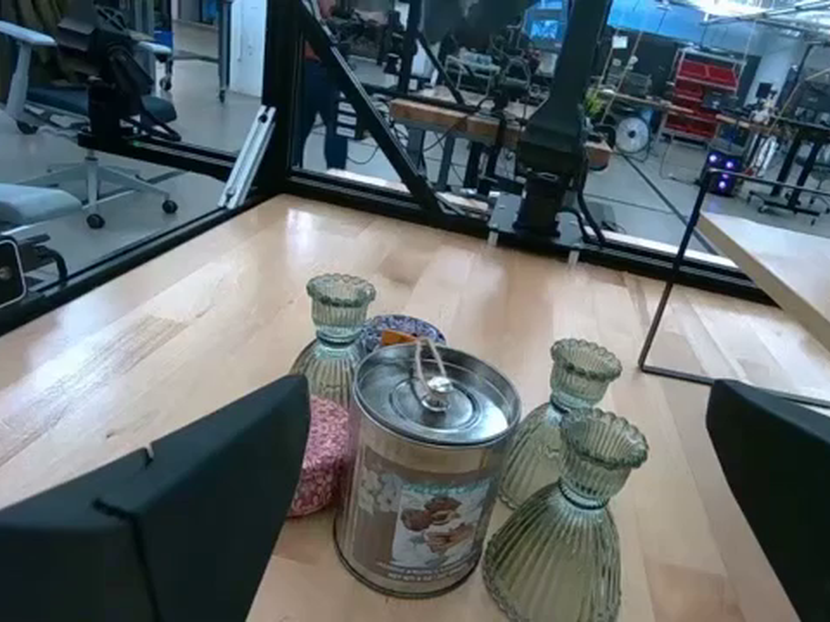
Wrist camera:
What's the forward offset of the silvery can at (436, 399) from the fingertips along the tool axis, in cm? 10.8
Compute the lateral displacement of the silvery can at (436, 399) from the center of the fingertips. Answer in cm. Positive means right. -2.1
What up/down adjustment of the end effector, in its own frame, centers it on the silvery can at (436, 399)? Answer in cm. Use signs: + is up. -6.0
